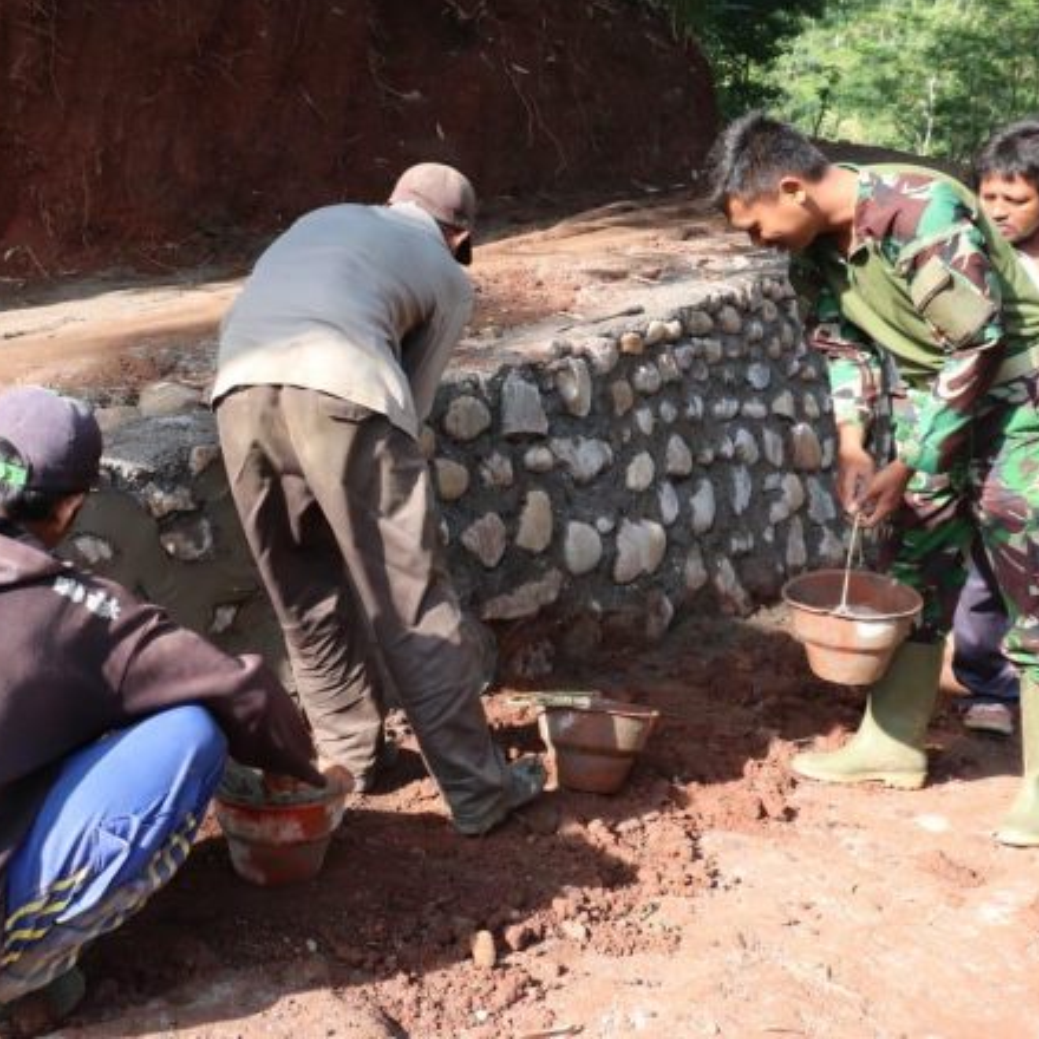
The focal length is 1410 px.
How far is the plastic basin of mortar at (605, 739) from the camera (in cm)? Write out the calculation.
Edge pixels: (537, 719), (658, 719)
True size ≈ 31.2 cm
Size in pixels = 658 - 537 = 121 px
Distance = focal length · true size / size in pixels = 1410 · 31.2 / 121 = 363.6 cm
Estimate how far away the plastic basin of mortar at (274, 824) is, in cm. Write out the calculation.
Edge pixels: (214, 810), (346, 810)
True size ≈ 28.2 cm
Size in pixels = 346 - 214 = 132 px
Distance = focal length · true size / size in pixels = 1410 · 28.2 / 132 = 301.2 cm
